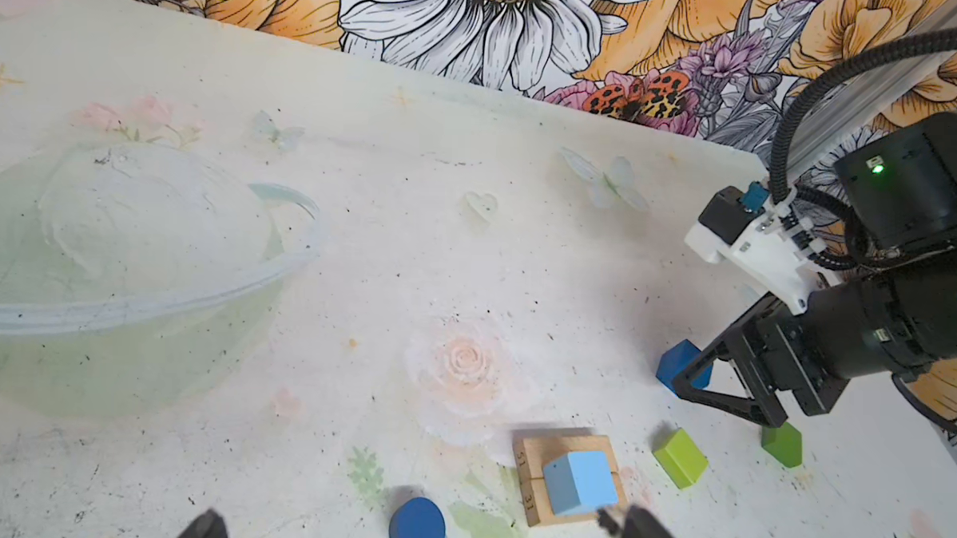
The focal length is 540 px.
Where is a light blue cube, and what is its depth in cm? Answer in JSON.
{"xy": [579, 480], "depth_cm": 33.0}
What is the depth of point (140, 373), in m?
0.312
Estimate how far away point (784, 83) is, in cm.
72.5
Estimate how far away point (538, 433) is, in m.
0.392
